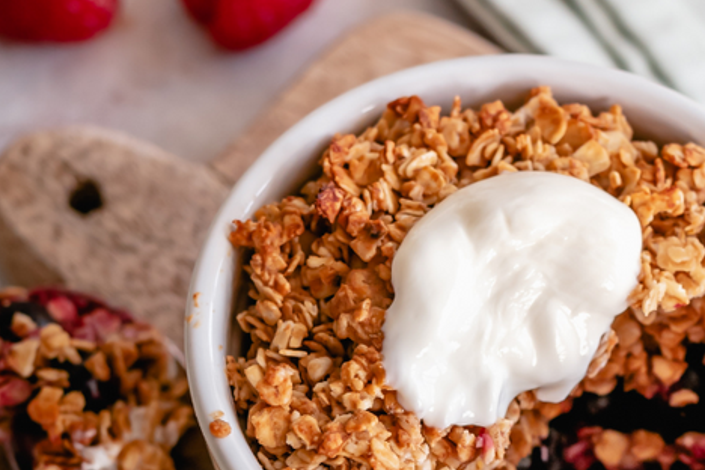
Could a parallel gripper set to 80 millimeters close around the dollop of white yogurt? Yes
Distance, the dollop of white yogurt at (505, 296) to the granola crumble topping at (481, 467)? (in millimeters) That's roughly 23 millimeters.
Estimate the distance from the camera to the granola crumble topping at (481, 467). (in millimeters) It's about 238 millimeters away.
